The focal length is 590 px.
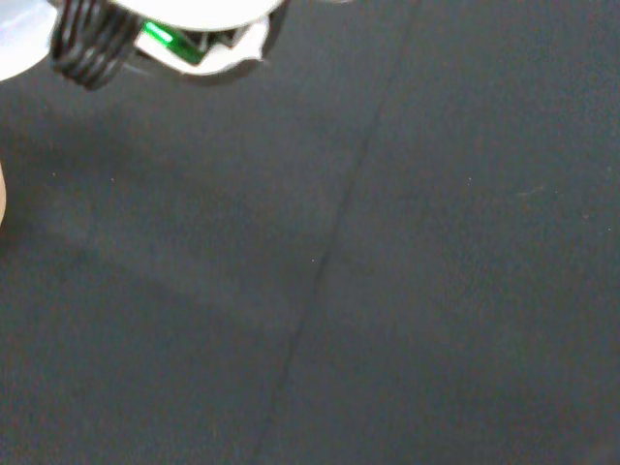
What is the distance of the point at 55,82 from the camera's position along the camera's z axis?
31.9 cm

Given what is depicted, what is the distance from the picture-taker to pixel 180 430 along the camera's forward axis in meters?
0.29

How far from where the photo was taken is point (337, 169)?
1.205 ft

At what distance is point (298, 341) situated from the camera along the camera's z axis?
1.058ft

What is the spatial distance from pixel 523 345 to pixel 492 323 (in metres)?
0.03

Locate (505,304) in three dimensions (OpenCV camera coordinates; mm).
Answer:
(123, 46, 380)

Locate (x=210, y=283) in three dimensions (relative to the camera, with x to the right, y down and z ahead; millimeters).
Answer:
(-54, 27, 315)

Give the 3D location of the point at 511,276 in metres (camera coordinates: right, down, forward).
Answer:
(0.130, 0.028, 0.389)

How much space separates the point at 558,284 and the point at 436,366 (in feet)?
0.38

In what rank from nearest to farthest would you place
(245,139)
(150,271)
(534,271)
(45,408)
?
(45,408)
(150,271)
(245,139)
(534,271)

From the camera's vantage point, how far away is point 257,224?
13.24 inches

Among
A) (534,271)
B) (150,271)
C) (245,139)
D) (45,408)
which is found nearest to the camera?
(45,408)

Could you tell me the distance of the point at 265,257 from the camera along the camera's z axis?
1.088 feet

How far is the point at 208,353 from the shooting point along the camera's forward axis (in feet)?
0.99

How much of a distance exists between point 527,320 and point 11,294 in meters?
0.30

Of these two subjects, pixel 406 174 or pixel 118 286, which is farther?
pixel 406 174

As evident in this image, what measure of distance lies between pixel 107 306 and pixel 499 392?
0.23 meters

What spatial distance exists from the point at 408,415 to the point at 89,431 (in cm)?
16.6

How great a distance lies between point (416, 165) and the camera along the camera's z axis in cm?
39.0

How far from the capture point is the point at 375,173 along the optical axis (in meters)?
0.38

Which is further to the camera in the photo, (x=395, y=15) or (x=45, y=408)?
(x=395, y=15)

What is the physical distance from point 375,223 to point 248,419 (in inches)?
5.48

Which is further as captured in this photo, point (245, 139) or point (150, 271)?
point (245, 139)
